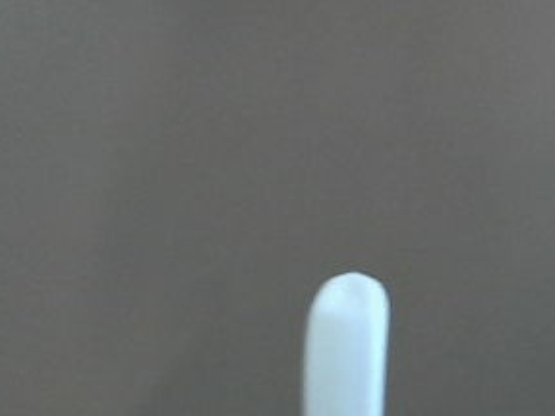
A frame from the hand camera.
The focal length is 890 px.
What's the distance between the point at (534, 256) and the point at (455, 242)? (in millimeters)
23
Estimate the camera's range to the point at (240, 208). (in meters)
0.285
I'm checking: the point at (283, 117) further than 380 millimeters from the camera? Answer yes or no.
no
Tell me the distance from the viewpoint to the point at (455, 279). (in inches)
10.1
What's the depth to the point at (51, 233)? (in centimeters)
30.4
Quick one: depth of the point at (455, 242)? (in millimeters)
260
